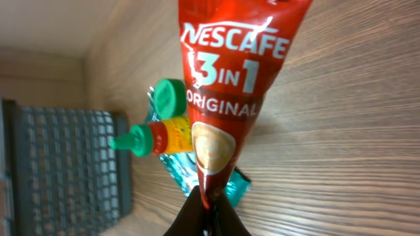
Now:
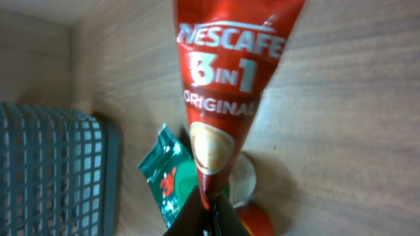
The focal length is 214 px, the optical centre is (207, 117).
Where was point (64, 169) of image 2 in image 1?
[85, 159]
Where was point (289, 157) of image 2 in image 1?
hidden
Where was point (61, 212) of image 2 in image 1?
[85, 195]
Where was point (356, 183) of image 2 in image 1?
hidden
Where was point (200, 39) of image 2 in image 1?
moved
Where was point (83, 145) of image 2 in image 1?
[98, 138]
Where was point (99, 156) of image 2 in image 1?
[112, 148]
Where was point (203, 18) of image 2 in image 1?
moved
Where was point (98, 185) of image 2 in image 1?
[113, 173]
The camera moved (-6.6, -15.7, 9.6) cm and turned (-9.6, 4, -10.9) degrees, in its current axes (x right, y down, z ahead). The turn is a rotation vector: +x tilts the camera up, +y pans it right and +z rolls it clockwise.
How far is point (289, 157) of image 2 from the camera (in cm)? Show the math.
Match in image 1: hidden, so can't triangulate
Estimated depth ~ 24.4 cm
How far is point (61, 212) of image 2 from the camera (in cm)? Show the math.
Match in image 1: (85, 195)
Lens distortion: small
With the camera's turn undone = (85, 195) rotated by (9.6, -4, 10.9) degrees = (60, 134)
Parallax in y = 134 - 212 = -78 px
Pixels from centre = 134 - 117 = 17 px
Depth = (focal length * move down - pixels from centre * move ahead) / parallax = (214 * (-15.7) - 17 * 9.6) / (-78) = (-3359.8 - 163.2) / (-78) = -3523 / (-78) = 45.2 cm
